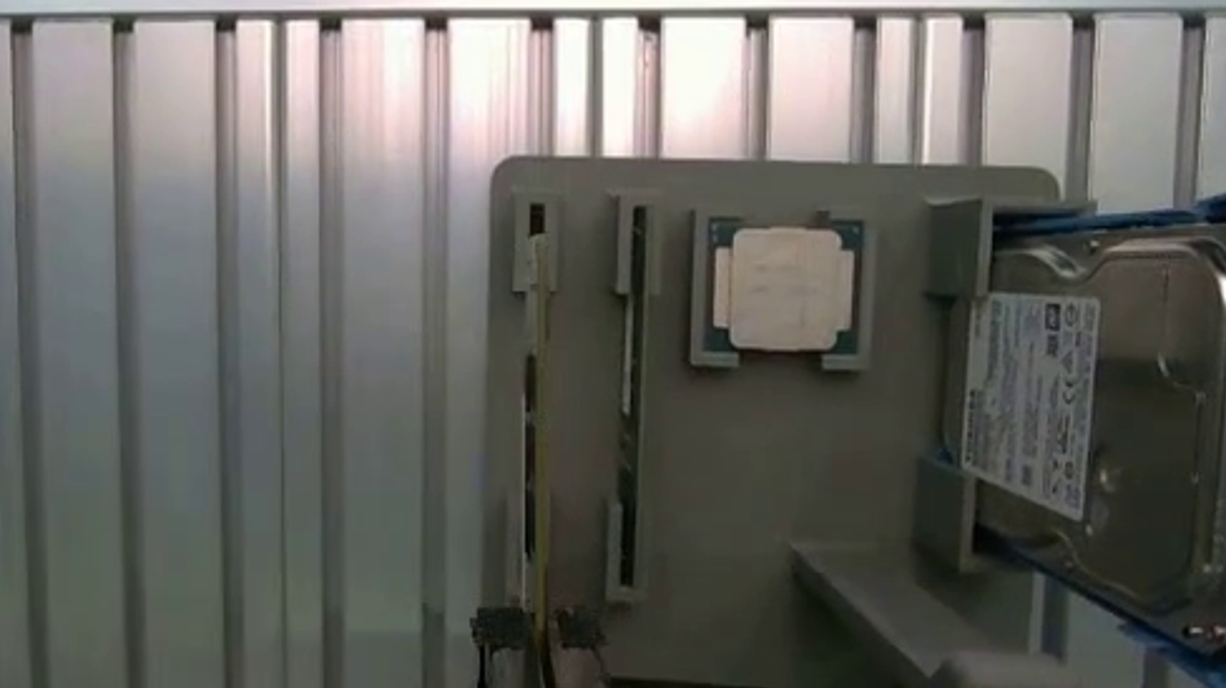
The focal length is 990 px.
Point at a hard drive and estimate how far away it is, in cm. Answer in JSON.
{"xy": [1119, 413], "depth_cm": 25.5}
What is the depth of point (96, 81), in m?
0.377
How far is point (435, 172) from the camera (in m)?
0.375
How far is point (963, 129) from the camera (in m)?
0.365
